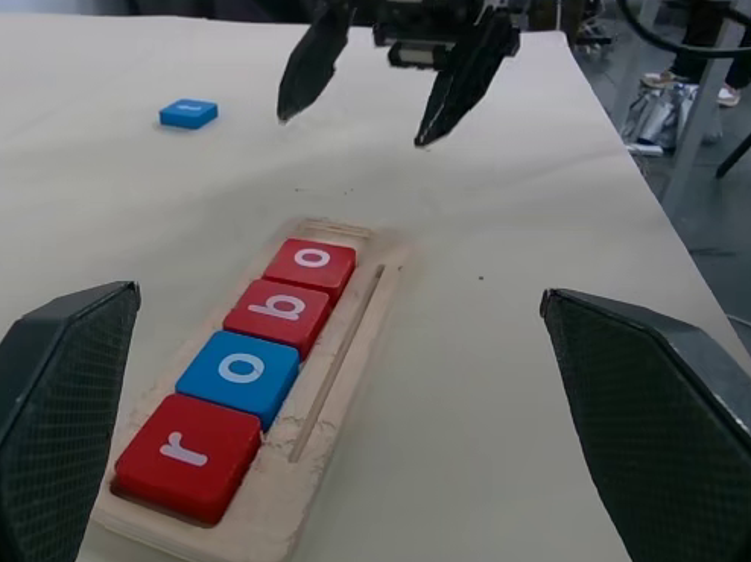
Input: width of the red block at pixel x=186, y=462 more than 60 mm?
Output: No.
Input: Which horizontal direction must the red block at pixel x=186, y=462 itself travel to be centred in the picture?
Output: Right.
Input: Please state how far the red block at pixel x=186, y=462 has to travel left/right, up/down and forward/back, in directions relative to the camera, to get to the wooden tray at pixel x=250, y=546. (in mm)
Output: Right 16 mm / down 15 mm / back 12 mm.
